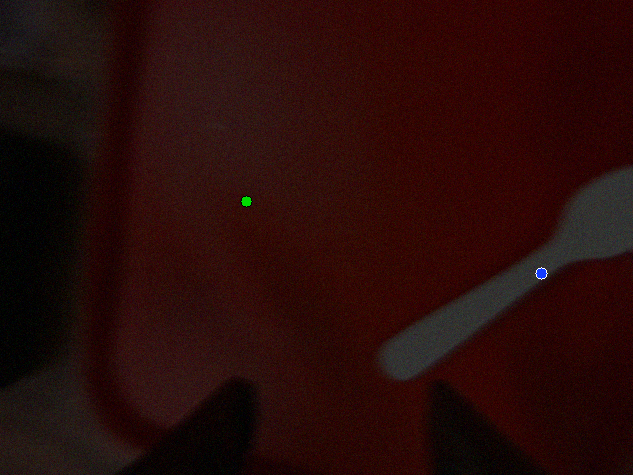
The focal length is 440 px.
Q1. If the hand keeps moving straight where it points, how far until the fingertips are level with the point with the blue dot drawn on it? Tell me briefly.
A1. Still 4.3 inches.

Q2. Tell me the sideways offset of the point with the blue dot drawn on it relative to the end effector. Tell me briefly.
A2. 3.8 inches right, more or less.

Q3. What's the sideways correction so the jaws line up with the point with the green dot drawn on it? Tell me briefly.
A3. Probably 2.0 inches left.

